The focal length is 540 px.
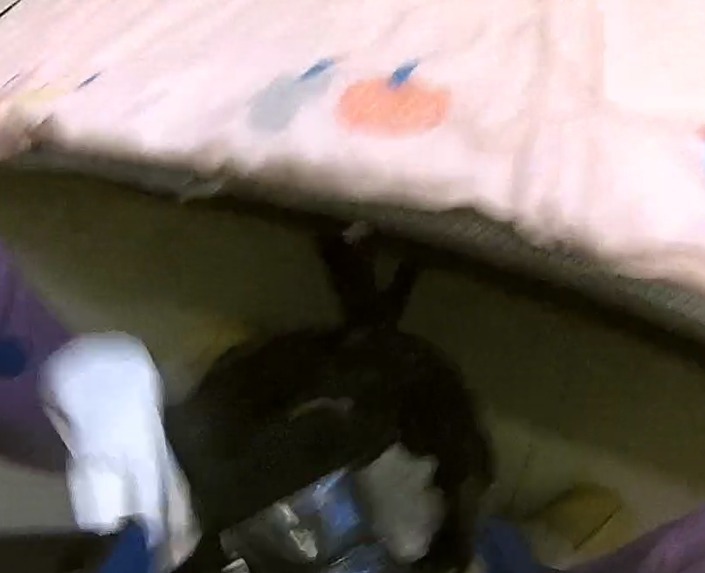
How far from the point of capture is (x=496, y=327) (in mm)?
584

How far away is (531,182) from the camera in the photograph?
0.608 ft

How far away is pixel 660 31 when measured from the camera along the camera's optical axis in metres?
0.261

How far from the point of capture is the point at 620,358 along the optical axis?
0.549 metres

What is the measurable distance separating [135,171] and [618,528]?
472 millimetres

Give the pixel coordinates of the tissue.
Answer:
[113,431]

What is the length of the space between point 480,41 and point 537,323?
0.394 meters

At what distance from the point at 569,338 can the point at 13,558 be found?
57.1cm

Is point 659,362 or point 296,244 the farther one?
point 296,244

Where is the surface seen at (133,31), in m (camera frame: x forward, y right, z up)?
(0.316, -0.141, 0.180)

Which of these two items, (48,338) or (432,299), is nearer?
(48,338)

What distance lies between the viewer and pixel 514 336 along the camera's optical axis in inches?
22.65

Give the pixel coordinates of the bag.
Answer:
[349,501]

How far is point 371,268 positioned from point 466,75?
16.1cm

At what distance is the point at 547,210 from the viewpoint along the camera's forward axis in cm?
18.1

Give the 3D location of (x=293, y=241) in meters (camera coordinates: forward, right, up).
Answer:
(0.675, -0.074, 0.057)

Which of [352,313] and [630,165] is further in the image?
[352,313]

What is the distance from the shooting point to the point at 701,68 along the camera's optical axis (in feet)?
0.780

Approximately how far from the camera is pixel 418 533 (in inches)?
16.86
